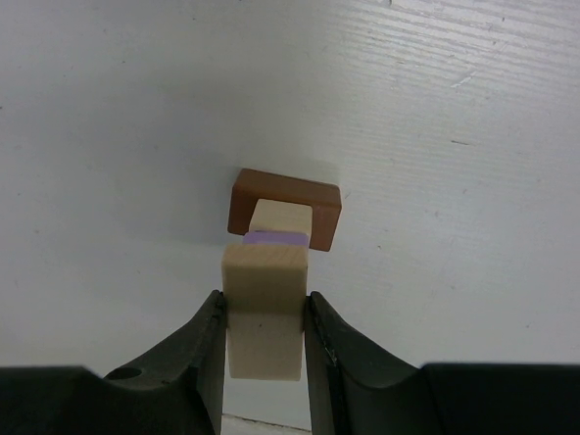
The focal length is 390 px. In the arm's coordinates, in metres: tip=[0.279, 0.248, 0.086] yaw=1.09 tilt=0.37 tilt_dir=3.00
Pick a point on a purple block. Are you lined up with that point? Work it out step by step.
Purple block: pixel (293, 237)
Where the gripper would land: (266, 298)
Error right in the picture ≈ 0.007 m
Error up in the picture ≈ 0.007 m
Picture right, in the arm's axes = (cos(yaw), sin(yaw)) = (cos(1.09), sin(1.09)) = (0.462, 0.887)
Picture up, in the arm's axes = (-sin(yaw), cos(yaw)) = (-0.887, 0.462)
Move = error right × picture right + error up × picture up = 0.007 × (0.462, 0.887) + 0.007 × (-0.887, 0.462) = (-0.003, 0.009) m
New position = tip + move = (0.279, 0.248) + (-0.003, 0.009) = (0.276, 0.257) m
Length of the move = √((-0.003)² + 0.009²) = 0.009 m
Lined up (within 0.02 m)? 0.009 < 0.02, so yes
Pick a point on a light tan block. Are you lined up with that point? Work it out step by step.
Light tan block: pixel (276, 216)
Where the gripper would land: (266, 298)
Error right in the picture ≈ -0.002 m
Error up in the picture ≈ 0.009 m
Picture right, in the arm's axes = (cos(yaw), sin(yaw)) = (cos(1.09), sin(1.09)) = (0.462, 0.887)
Picture up, in the arm's axes = (-sin(yaw), cos(yaw)) = (-0.887, 0.462)
Move = error right × picture right + error up × picture up = -0.002 × (0.462, 0.887) + 0.009 × (-0.887, 0.462) = (-0.009, 0.002) m
New position = tip + move = (0.279, 0.248) + (-0.009, 0.002) = (0.270, 0.250) m
Length of the move = √((-0.009)² + 0.002²) = 0.009 m
Lined up (within 0.02 m)? 0.009 < 0.02, so yes
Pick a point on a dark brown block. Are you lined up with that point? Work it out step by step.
Dark brown block: pixel (254, 185)
Where the gripper would land: (266, 298)
Error right in the picture ≈ -0.018 m
Error up in the picture ≈ 0.017 m
Picture right, in the arm's axes = (cos(yaw), sin(yaw)) = (cos(1.09), sin(1.09)) = (0.462, 0.887)
Picture up, in the arm's axes = (-sin(yaw), cos(yaw)) = (-0.887, 0.462)
Move = error right × picture right + error up × picture up = -0.018 × (0.462, 0.887) + 0.017 × (-0.887, 0.462) = (-0.023, -0.008) m
New position = tip + move = (0.279, 0.248) + (-0.023, -0.008) = (0.256, 0.240) m
Length of the move = √((-0.023)² + (-0.008)²) = 0.024 m
Lined up (within 0.02 m)? 0.024 ≥ 0.02, so no
